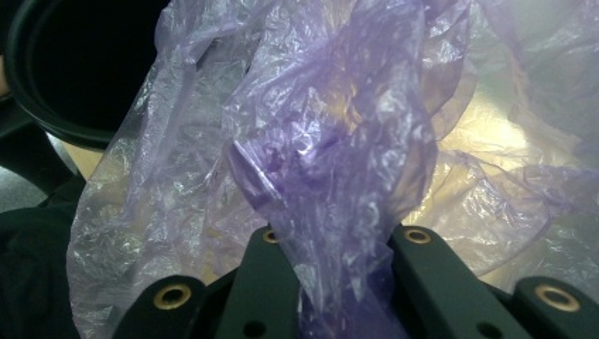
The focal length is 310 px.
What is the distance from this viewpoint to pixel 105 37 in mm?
358

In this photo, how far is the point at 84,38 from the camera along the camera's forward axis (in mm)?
345

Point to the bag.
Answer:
[332,163]
